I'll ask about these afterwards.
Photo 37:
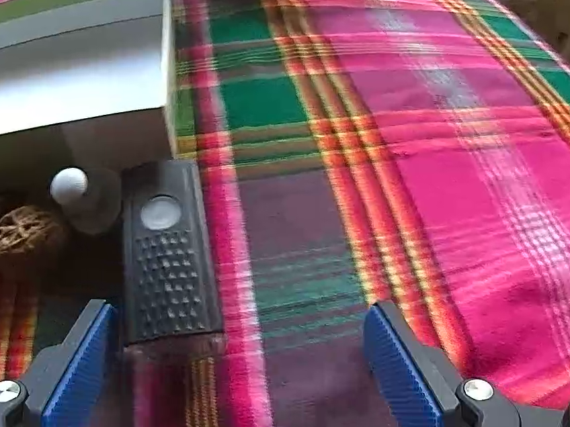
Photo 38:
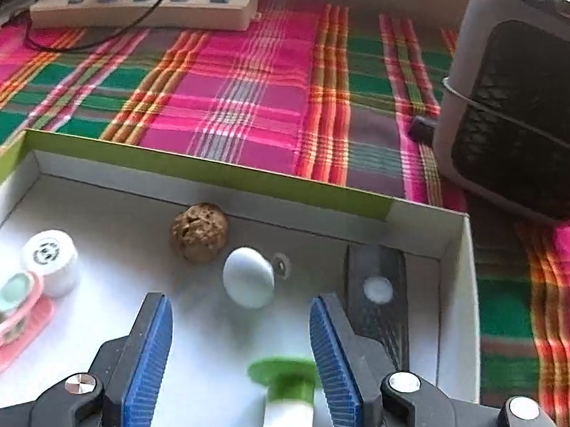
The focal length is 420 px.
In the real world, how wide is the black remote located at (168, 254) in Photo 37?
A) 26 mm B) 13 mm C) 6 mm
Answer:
A
